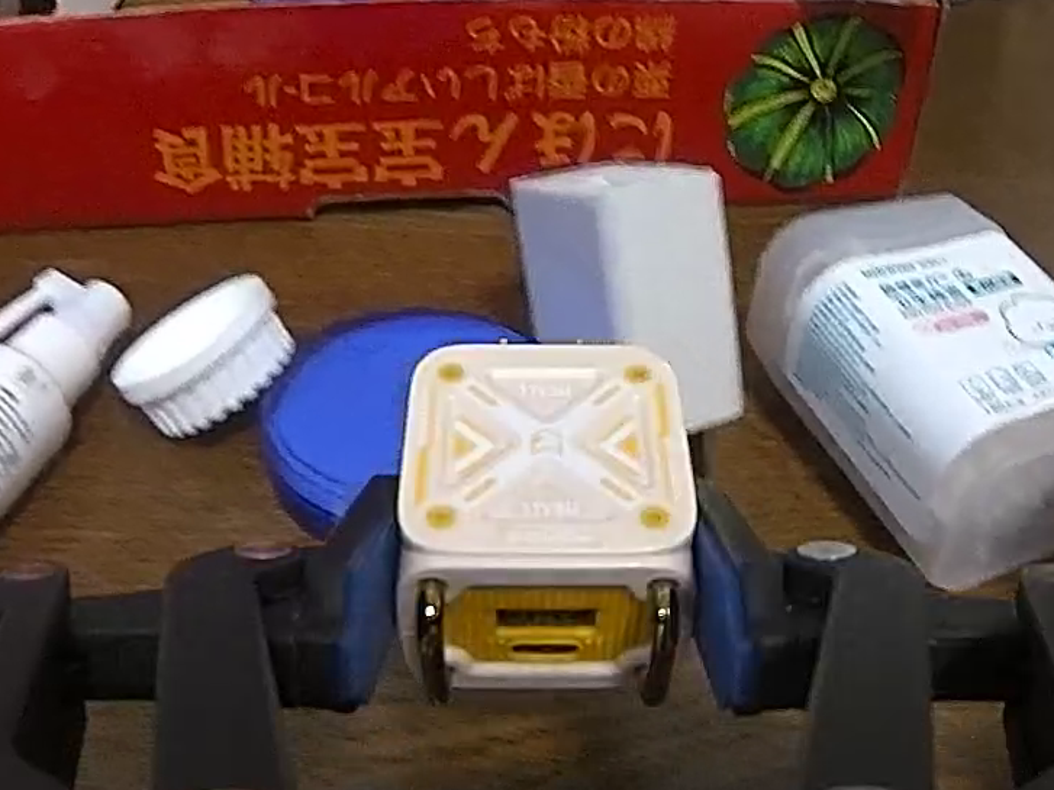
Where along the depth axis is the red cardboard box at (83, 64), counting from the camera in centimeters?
28.3 centimetres or so.
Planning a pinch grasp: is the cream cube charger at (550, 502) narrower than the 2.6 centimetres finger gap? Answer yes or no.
No.
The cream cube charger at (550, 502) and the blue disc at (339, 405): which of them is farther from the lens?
The blue disc is further.
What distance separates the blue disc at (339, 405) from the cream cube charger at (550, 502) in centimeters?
I get 10.2 centimetres.
